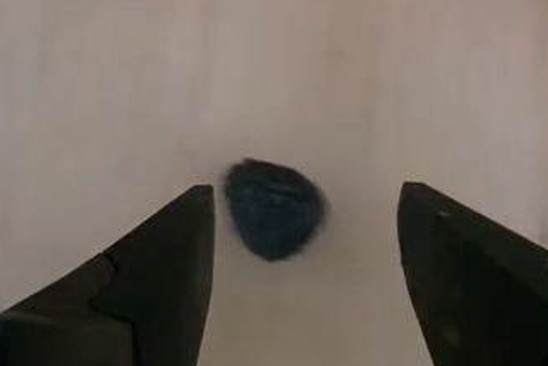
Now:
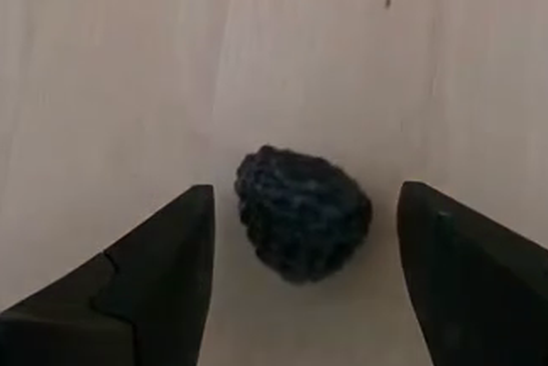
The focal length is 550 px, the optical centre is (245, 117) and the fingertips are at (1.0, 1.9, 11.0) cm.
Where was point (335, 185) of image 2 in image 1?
[302, 188]
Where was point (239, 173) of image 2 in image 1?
[229, 179]
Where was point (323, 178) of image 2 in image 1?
[296, 183]
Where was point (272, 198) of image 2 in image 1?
[254, 197]
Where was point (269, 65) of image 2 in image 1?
[244, 93]
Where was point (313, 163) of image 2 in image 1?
[287, 172]
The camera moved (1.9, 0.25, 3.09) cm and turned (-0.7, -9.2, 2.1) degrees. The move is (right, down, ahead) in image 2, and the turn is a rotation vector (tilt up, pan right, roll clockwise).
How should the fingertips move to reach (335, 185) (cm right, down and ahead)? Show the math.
Match in image 1: (302, 188)
Lens distortion: small
Without the rotation = (302, 188) rotated by (0.7, 9.2, -2.1) degrees = (396, 179)
Disparity in x = 396 − 335 = 61 px
Pixels from centre = 396 − 245 = 151 px
Depth = (focal length × move right − pixels from centre × move ahead) / disparity = (550 × 1.9 − 151 × 3.09) / 61 = (1045 − 466.59) / 61 = 578.41 / 61 = 9.5 cm
Right of the camera = (x − centre x) × depth / focal length = (335 − 245) × 9.5 / 550 = 1.6 cm
Down from the camera = (y − centre y) × depth / focal length = (185 − 117) × 9.5 / 550 = 1.2 cm
From the fingertips = (right, down, depth) − fingertips = (1.6, 1.2, 9.5) − (1.0, 1.9, 11.0) = (0.6, -0.7, -1.5) cm
Would the fingertips close on that exact spot? maybe
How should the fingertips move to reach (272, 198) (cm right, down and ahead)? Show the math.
Match in image 1: (254, 197)
Lens distortion: small
Without the rotation = (254, 197) rotated by (0.7, 9.2, -2.1) degrees = (346, 189)
Disparity in x = 346 − 272 = 74 px
Pixels from centre = 346 − 245 = 101 px
Depth = (focal length × move right − pixels from centre × move ahead) / disparity = (550 × 1.9 − 101 × 3.09) / 74 = (1045 − 312.09) / 74 = 732.91 / 74 = 9.9 cm
Right of the camera = (x − centre x) × depth / focal length = (272 − 245) × 9.9 / 550 = 0.5 cm
Down from the camera = (y − centre y) × depth / focal length = (198 − 117) × 9.9 / 550 = 1.5 cm
From the fingertips = (right, down, depth) − fingertips = (0.5, 1.5, 9.9) − (1.0, 1.9, 11.0) = (-0.5, -0.4, -1.1) cm
Would the fingertips close on that exact spot? yes
